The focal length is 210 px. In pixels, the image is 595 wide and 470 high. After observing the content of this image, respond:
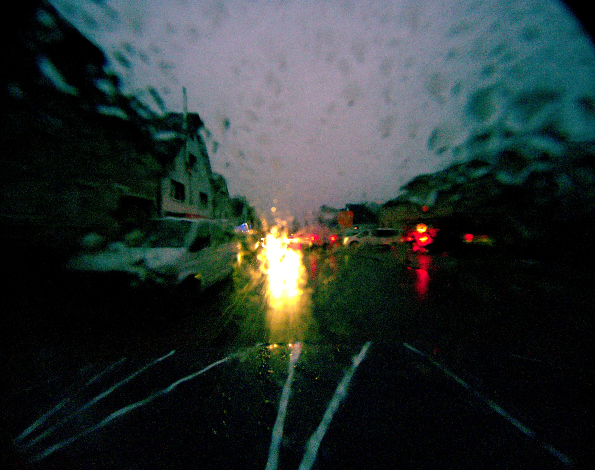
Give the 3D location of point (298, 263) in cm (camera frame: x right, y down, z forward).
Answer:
(0, 148, 1203)

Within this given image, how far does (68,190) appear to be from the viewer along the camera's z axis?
24.3ft

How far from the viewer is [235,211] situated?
44.9 m

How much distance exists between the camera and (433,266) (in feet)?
33.6

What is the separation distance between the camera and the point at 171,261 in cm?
369

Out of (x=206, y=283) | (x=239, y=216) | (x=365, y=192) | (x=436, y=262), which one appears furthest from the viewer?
(x=239, y=216)

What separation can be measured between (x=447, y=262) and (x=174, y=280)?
12.6 meters

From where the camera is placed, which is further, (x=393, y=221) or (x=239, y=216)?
(x=239, y=216)

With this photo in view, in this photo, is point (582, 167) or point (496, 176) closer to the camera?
point (496, 176)

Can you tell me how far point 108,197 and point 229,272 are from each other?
7150 mm

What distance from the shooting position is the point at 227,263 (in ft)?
20.0

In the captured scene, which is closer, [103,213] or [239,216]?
[103,213]

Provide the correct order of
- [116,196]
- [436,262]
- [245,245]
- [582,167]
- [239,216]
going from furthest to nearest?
[239,216]
[582,167]
[245,245]
[436,262]
[116,196]

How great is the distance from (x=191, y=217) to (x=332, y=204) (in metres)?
14.7

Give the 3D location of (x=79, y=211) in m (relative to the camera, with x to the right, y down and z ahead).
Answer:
(-8.33, -0.99, 7.95)

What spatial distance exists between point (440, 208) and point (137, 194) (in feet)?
110

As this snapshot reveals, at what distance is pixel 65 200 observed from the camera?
24.2ft

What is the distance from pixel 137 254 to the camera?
11.4 feet

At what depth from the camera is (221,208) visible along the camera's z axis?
2769 cm

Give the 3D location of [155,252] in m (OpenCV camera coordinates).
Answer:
(-2.42, 0.25, 3.54)

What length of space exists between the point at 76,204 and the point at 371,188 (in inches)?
874

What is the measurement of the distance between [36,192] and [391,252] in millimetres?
21344

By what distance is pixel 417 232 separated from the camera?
1310 inches
